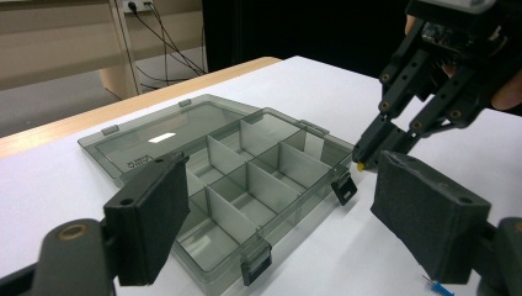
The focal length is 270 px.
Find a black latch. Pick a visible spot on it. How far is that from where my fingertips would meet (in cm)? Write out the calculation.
Where the fingertips would meet: at (283, 165), depth ≈ 11.4 cm
Black latch: at (256, 260), depth ≈ 19.1 cm
Ahead = object depth - fingertip depth = 19.1 - 11.4 = 7.7 cm
Right of the fingertips ≈ -1.3 cm
Down from the fingertips ≈ 7.3 cm
Straight-line distance = √(ahead² + right² + down²) = √(7.7² + (-1.3)² + 7.3²) = 10.7 cm
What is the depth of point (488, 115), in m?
0.452
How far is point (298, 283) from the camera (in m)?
0.206
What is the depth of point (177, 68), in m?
2.339
